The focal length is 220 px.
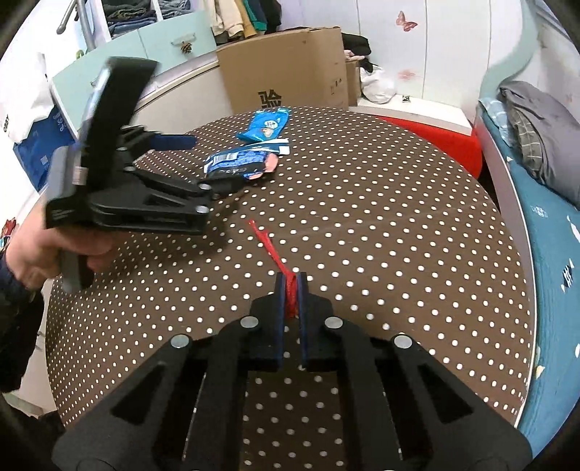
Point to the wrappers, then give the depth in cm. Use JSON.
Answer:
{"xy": [239, 163], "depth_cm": 21.4}

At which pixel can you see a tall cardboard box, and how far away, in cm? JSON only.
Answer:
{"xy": [286, 69], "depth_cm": 67.1}

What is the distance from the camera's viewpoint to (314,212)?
0.597 feet

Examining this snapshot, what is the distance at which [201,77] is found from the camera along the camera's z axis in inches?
28.44

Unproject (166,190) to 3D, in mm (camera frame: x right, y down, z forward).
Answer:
(-86, -23, 135)

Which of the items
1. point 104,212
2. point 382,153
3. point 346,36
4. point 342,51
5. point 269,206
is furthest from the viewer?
point 346,36

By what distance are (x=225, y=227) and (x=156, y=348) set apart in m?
0.117

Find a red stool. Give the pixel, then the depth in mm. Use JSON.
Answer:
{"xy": [435, 138], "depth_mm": 909}

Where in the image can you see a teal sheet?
[544,232]

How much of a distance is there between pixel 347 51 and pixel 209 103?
70.7 cm

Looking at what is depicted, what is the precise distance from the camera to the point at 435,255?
0.135 m

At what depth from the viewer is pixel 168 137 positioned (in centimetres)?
19.8

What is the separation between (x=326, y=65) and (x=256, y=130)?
624mm

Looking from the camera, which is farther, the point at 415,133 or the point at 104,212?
the point at 415,133

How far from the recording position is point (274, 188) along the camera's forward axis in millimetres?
209

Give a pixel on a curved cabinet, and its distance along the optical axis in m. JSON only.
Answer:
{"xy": [170, 91], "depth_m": 0.634}

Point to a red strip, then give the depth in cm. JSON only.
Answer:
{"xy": [268, 246], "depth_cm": 16.6}

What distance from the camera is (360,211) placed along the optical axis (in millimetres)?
173

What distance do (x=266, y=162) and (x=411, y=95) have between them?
1.384 m

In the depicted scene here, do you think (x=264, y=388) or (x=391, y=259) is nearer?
(x=264, y=388)

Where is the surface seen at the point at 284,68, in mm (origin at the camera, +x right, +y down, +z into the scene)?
(-26, -565, 670)

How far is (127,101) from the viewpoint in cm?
8.6

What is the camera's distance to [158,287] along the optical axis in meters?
0.157
